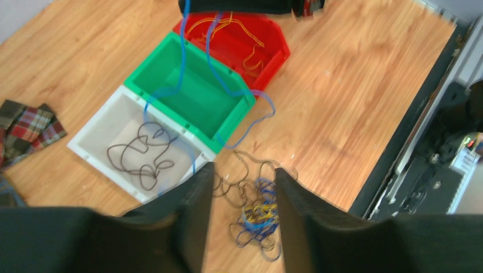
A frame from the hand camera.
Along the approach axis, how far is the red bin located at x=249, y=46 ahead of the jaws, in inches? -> 14.8
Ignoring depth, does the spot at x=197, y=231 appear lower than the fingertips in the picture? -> yes
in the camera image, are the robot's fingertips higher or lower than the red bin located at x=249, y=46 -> lower
